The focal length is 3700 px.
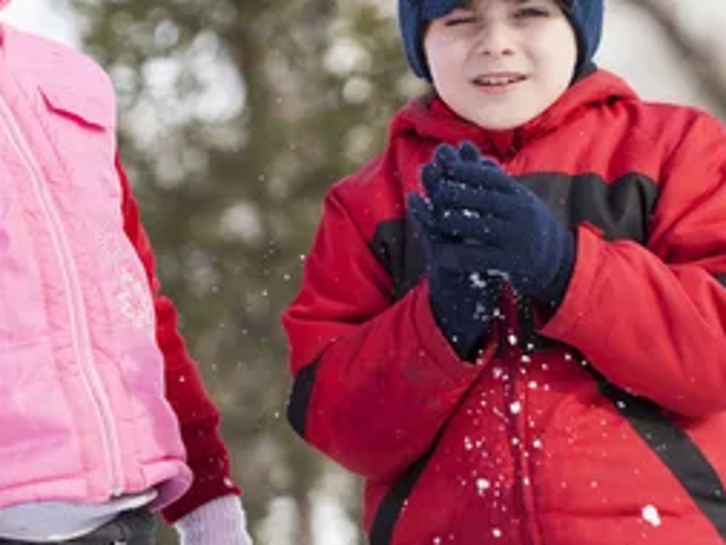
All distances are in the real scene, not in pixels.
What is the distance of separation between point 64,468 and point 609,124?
0.85 metres

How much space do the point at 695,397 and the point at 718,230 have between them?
246mm

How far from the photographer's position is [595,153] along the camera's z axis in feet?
15.1

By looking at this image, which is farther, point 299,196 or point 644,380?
point 299,196

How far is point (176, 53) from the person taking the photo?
12.3m

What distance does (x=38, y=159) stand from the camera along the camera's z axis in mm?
4532

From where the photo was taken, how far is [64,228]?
449cm

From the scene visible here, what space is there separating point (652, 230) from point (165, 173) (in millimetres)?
7838

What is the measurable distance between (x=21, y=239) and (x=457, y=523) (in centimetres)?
62

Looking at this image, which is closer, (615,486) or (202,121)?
(615,486)

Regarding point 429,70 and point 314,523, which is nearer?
point 429,70

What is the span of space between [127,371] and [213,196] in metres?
7.62

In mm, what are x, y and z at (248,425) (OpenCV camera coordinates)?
(-358, 479, 11562)

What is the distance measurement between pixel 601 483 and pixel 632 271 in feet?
0.86

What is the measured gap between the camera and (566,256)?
4195mm

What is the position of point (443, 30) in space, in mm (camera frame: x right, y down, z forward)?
(101, -305, 4663)

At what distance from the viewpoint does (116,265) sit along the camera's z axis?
4592 mm

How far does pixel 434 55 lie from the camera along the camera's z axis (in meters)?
4.68

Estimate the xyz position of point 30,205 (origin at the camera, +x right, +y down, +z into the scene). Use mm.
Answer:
(-399, -81, 4438)

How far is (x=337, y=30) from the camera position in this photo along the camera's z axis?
12.6 meters

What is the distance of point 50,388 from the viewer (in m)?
4.32
